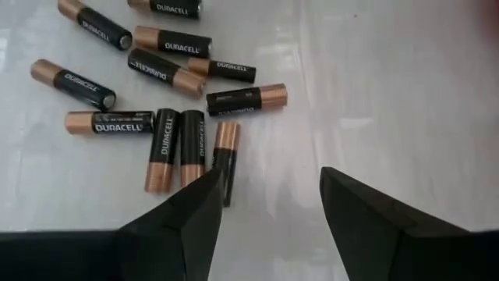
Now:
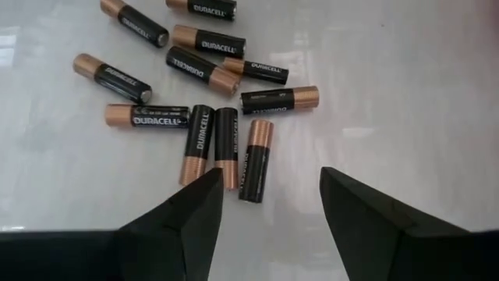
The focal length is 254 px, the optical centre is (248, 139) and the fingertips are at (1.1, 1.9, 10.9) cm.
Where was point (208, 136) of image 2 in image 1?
[174, 140]
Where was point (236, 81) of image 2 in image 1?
[202, 82]
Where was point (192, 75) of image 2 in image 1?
[156, 78]
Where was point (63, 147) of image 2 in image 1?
[25, 158]
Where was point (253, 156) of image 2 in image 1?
[220, 159]
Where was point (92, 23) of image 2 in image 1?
[52, 27]
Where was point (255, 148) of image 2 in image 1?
[221, 151]
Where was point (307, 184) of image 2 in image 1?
[275, 186]
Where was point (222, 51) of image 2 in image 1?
[186, 52]
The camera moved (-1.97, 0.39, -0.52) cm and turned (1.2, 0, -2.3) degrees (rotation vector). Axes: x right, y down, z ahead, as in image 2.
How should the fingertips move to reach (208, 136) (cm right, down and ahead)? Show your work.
Same point in image 1: (174, 140)
Lens distortion: small
Corrected for the turn = (174, 140) rotated by (-1.2, 0, 2.3) degrees = (174, 142)
Disparity in x = 174 - 208 = -34 px
Pixels from centre = 174 - 248 = -74 px
Depth = (focal length · move right - pixels from centre · move ahead) / disparity = (254 · (-1.97) - (-74) · (-0.52)) / (-34) = (-500.38 - 38.48) / (-34) = -538.86 / (-34) = 15.8 cm
Right of the camera = (x - centre x) · depth / focal length = (208 - 248) · 15.8 / 254 = -2.5 cm
Down from the camera = (y - centre y) · depth / focal length = (136 - 139) · 15.8 / 254 = -0.2 cm
Offset = (right, down, depth) - fingertips = (-2.5, -0.2, 15.8) - (1.1, 1.9, 10.9) = (-3.6, -2.1, 4.9) cm
If I closed now, would that point be between the fingertips? no
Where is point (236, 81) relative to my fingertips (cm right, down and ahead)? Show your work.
Same point in image 1: (202, 82)
Lens distortion: small
Corrected for the turn = (202, 82) rotated by (-1.2, 0, 2.3) degrees = (204, 86)
Disparity in x = 204 - 236 = -32 px
Pixels from centre = 204 - 248 = -44 px
Depth = (focal length · move right - pixels from centre · move ahead) / disparity = (254 · (-1.97) - (-44) · (-0.52)) / (-32) = (-500.38 - 22.88) / (-32) = -523.26 / (-32) = 16.4 cm
Right of the camera = (x - centre x) · depth / focal length = (236 - 248) · 16.4 / 254 = -0.8 cm
Down from the camera = (y - centre y) · depth / focal length = (81 - 139) · 16.4 / 254 = -3.7 cm
Offset = (right, down, depth) - fingertips = (-0.8, -3.7, 16.4) - (1.1, 1.9, 10.9) = (-1.9, -5.6, 5.5) cm
If I closed now, would that point be between the fingertips? no
